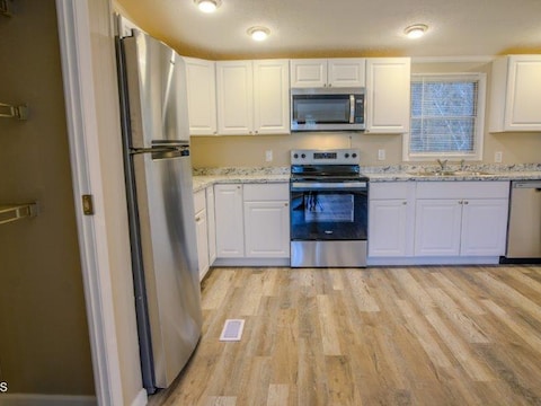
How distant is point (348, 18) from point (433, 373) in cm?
279

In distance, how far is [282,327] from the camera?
2399 mm

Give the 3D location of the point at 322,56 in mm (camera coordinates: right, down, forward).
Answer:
(563, -1563, 3713)

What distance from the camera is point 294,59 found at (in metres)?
3.61

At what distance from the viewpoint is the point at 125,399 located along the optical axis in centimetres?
156

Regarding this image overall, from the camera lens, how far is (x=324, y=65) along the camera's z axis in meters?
3.50

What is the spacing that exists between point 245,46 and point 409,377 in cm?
317

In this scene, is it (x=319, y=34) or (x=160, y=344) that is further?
(x=319, y=34)

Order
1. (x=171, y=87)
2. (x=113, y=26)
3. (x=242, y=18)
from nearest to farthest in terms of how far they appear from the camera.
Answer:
(x=113, y=26), (x=171, y=87), (x=242, y=18)

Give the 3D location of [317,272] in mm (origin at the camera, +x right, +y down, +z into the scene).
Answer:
(468, 690, 3456)

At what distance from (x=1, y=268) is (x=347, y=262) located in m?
2.80

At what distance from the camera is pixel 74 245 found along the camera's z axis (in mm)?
1531

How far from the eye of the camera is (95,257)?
4.44 ft

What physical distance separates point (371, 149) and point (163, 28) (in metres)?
2.44

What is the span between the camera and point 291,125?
358cm

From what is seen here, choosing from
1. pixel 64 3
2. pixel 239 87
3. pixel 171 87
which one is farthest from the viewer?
pixel 239 87

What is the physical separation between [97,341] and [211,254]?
1963mm

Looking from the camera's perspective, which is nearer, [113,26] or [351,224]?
[113,26]

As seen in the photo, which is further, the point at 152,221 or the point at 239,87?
the point at 239,87

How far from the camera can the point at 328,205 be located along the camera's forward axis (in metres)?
3.44

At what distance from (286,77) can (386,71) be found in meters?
1.01

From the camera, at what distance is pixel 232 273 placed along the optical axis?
349 centimetres

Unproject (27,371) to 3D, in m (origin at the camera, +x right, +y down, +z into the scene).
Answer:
(-1.11, 0.77, 1.62)
